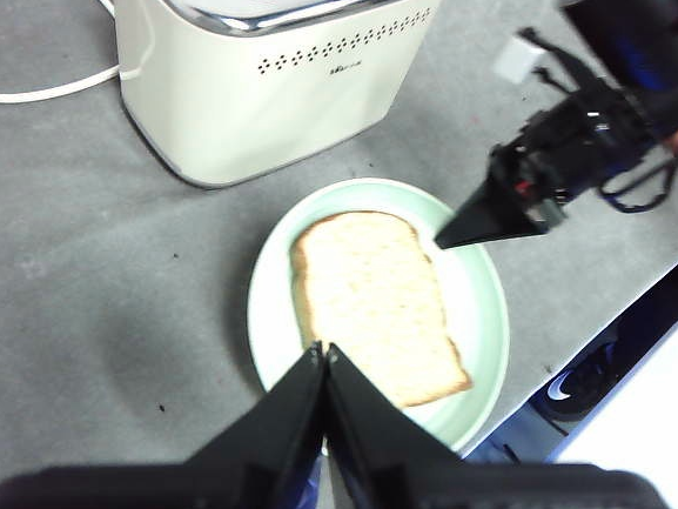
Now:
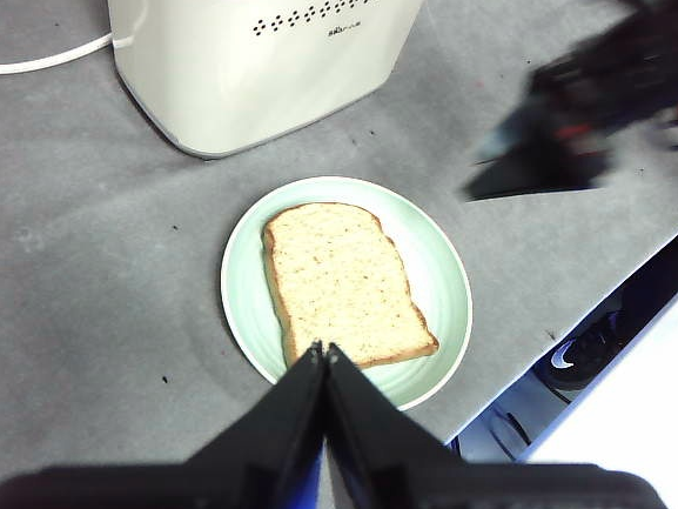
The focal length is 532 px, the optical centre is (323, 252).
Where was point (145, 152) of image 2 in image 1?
[148, 181]
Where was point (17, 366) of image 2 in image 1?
[14, 393]
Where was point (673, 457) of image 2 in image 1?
[669, 493]
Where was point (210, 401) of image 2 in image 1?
[207, 431]
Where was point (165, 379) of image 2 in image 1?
[162, 407]
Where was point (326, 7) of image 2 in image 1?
[328, 47]
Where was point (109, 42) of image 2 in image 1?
[116, 74]
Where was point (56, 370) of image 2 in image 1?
[54, 398]
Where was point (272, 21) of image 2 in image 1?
[276, 60]
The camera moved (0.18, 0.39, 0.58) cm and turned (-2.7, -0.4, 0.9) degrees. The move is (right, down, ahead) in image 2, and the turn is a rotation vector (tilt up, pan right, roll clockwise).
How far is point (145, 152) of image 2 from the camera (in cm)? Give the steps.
Match in image 1: (148, 181)
Lens distortion: small
With the camera's turn undone = (148, 181) rotated by (2.7, 0.4, -0.9) degrees = (150, 158)
Parallax in y = 158 − 152 = 6 px, too small to triangulate
Depth ≈ 45.6 cm
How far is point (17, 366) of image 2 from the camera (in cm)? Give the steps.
Match in image 1: (14, 393)
Lens distortion: small
With the camera's turn undone = (14, 393) rotated by (2.7, 0.4, -0.9) degrees = (24, 371)
Parallax in x = 24 − 17 = 7 px, too small to triangulate
Depth ≈ 35.5 cm
